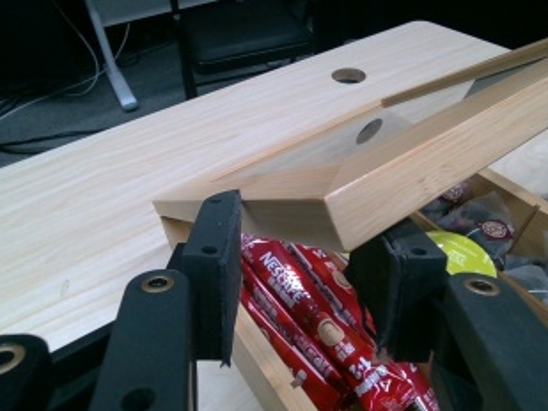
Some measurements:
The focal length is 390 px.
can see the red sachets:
Yes.
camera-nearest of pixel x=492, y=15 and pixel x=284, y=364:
pixel x=284, y=364
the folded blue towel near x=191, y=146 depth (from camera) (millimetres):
Not in frame.
